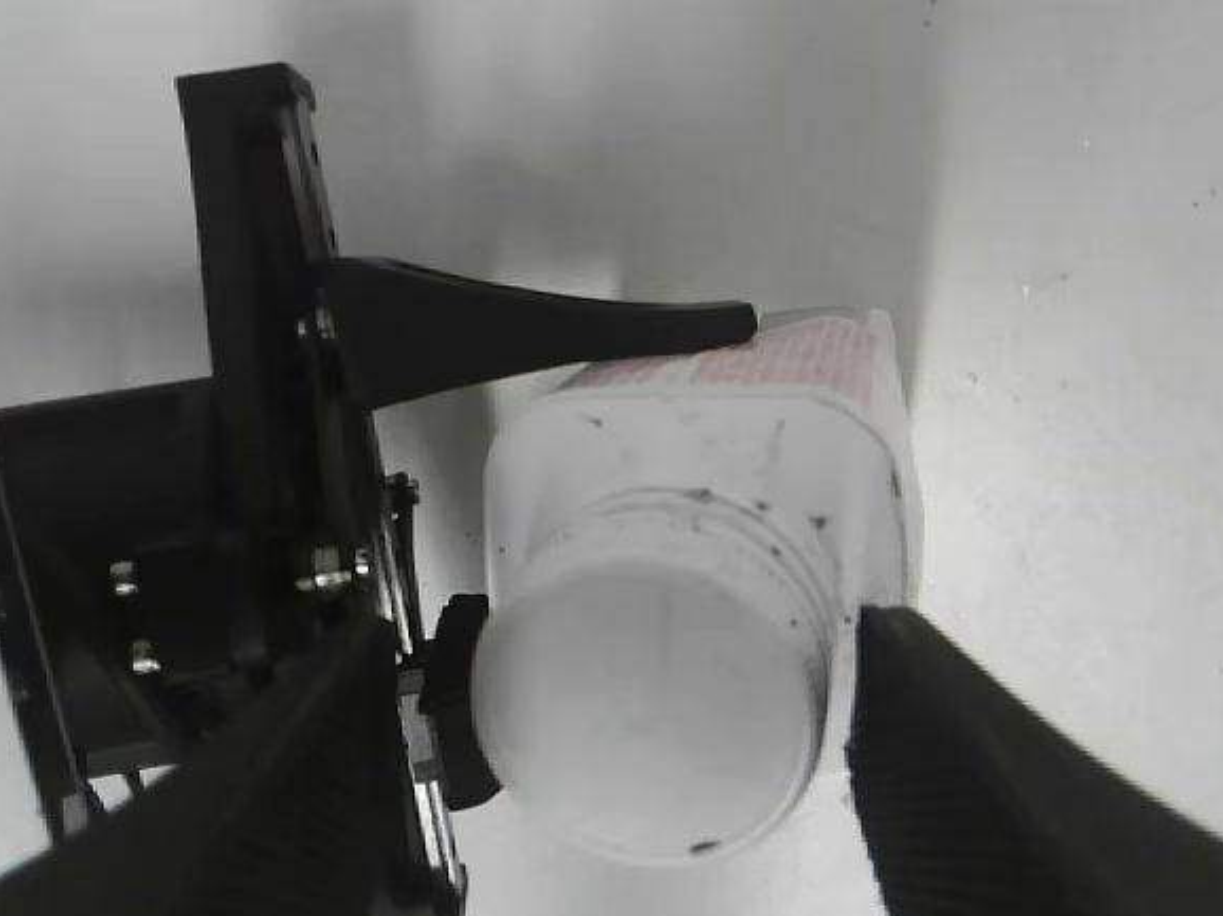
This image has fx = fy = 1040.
[request] I need the width of the white cap. Tell me briefly.
[reply] Around 4.0 cm, I'd say.
[request] What's the camera's distance to the white cap? Tell me briefly.
[reply] It's about 11.5 cm away.
[request] How far would I have to move to get from the bottle located at (701, 513) to the white cap located at (648, 671) in a straight line? Tell me briefly.
[reply] Around 2.1 cm, point to point.
